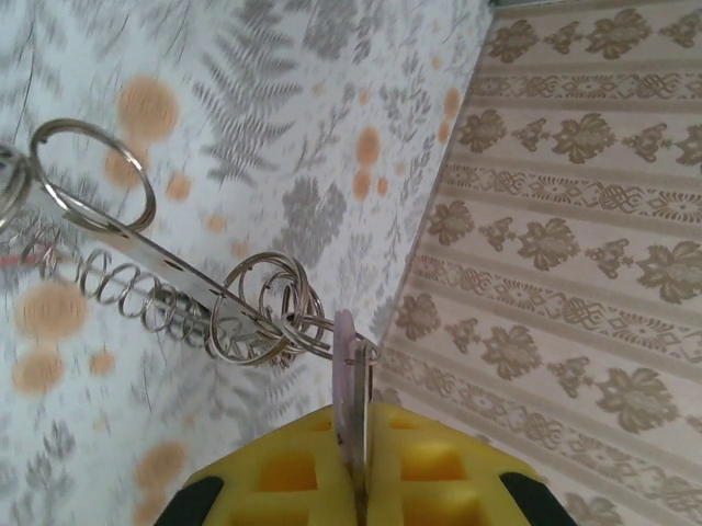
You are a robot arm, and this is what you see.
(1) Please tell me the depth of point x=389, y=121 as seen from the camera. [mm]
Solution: 487 millimeters
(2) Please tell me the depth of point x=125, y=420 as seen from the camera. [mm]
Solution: 332 millimeters
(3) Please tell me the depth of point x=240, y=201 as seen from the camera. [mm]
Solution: 363 millimeters
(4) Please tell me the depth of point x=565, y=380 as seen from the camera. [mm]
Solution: 487 millimeters
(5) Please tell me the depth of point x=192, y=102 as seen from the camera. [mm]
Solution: 310 millimeters
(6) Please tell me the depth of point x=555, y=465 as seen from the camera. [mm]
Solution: 472 millimeters
